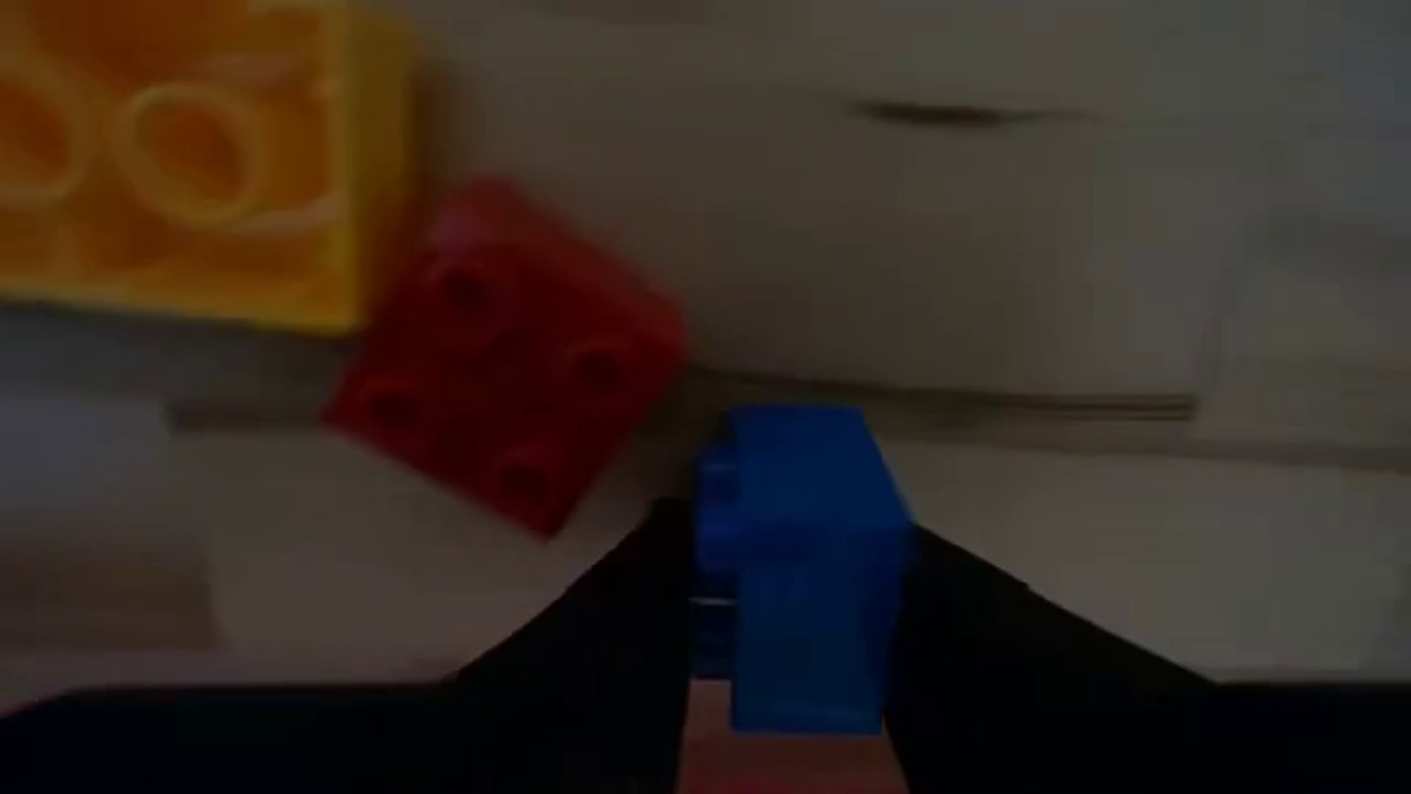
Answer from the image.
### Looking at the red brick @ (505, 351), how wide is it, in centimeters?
I'd say 3.1 centimeters.

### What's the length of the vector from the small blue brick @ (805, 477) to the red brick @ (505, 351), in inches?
Close to 1.5 inches.

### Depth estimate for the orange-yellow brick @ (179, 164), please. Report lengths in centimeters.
Approximately 7.1 centimeters.

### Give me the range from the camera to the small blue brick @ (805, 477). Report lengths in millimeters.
86 millimeters or so.

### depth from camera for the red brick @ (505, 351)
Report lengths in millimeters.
Estimated at 80 millimeters.

